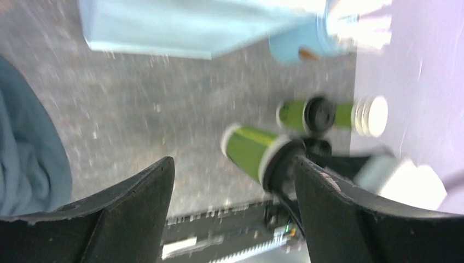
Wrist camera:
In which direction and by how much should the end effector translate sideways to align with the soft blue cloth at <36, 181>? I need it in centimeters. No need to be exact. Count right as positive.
-26
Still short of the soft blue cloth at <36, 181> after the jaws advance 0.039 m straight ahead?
yep
